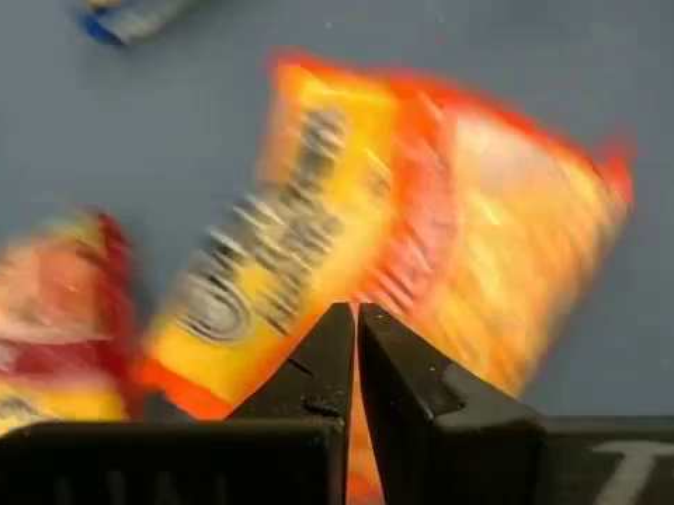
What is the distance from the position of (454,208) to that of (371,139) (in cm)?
3.2

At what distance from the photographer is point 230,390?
13.7 cm

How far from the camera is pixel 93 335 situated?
0.173m

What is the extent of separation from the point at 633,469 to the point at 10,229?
0.932 ft

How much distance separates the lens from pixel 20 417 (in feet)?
0.541

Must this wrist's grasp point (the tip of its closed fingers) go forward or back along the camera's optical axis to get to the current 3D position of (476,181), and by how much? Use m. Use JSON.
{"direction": "forward", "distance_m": 0.021}

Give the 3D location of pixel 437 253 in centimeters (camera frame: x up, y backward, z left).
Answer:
(0.0, -12.6, -2.7)

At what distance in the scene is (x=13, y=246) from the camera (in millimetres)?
234

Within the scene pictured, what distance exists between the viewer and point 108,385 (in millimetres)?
168

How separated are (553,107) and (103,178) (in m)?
0.208

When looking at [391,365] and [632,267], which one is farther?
[632,267]

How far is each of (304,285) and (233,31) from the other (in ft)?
0.532

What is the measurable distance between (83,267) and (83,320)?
0.023 meters

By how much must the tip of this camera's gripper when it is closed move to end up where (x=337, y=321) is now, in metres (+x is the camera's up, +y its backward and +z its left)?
(0.004, 0.017, 0.006)

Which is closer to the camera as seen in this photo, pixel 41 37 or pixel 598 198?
pixel 598 198

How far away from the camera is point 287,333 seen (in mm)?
131

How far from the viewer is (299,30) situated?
0.217m

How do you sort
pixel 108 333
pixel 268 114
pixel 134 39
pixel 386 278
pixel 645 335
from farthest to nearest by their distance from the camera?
pixel 134 39 > pixel 268 114 > pixel 108 333 > pixel 645 335 > pixel 386 278

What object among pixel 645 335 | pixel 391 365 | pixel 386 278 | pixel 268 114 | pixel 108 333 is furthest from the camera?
pixel 268 114

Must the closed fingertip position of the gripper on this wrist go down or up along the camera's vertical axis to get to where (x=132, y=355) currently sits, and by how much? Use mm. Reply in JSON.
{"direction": "down", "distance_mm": 23}

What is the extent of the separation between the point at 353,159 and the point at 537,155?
0.053 meters

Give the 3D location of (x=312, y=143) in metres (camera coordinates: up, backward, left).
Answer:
(0.033, -0.138, 0.008)

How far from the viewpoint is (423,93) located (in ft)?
0.460

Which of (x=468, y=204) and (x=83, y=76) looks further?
(x=83, y=76)

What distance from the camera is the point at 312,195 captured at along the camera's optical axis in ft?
0.443

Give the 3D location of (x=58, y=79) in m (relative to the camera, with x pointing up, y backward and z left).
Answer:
(0.101, -0.257, 0.162)

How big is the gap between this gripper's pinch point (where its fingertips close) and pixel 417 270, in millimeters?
25
